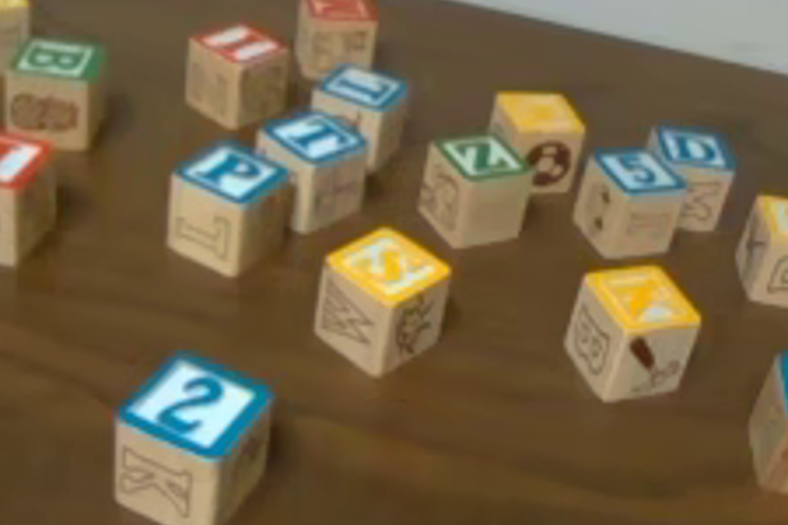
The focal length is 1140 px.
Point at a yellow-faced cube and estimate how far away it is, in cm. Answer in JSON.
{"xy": [383, 295], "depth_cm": 34.3}
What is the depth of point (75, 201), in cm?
40.0
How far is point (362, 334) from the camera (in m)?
0.35
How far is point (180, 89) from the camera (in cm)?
48.1
